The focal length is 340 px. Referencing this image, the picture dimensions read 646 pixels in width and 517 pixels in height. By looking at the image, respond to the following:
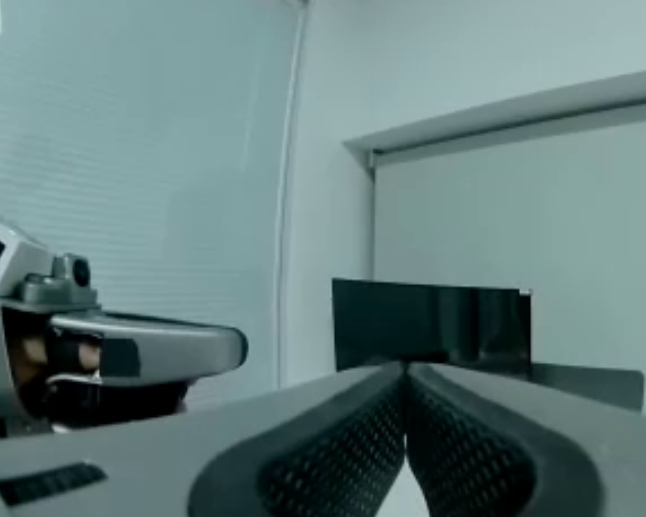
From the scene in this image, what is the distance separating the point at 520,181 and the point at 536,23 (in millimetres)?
564

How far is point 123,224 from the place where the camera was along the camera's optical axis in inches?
39.46

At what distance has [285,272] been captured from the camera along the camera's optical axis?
1.35m

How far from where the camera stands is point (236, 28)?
1.14m

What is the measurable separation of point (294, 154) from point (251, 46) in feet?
1.52

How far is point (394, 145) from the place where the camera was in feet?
4.67

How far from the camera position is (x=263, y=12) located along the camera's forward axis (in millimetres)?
1203

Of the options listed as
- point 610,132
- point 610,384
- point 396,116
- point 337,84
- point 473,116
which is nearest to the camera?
point 610,384

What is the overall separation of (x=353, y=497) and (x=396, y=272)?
1.40m

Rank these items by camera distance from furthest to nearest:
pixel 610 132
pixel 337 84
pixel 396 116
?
1. pixel 337 84
2. pixel 396 116
3. pixel 610 132

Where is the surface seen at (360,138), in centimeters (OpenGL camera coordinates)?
(15.0, 51.4, -141.5)

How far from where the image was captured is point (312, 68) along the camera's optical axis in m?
1.36

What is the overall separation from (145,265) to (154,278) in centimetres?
5.0

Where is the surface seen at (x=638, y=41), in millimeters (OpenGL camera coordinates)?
(887, 605, -591)

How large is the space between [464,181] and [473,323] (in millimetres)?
607

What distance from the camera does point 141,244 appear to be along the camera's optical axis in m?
1.04

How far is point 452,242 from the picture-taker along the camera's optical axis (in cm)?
124.2

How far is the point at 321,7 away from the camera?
4.461 ft

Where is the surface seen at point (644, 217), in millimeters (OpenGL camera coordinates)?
(939, 84, -732)

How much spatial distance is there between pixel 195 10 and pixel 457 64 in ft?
3.23

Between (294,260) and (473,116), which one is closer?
(473,116)

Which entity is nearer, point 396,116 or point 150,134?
point 150,134
